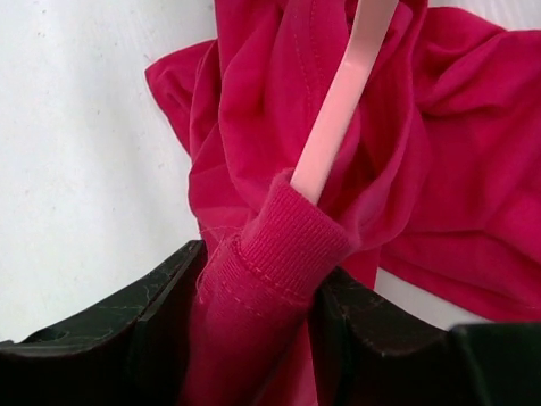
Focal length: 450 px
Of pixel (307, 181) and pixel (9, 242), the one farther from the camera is pixel (9, 242).
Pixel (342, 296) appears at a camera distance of 0.095 meters.
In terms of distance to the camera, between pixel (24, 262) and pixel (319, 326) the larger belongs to pixel (24, 262).
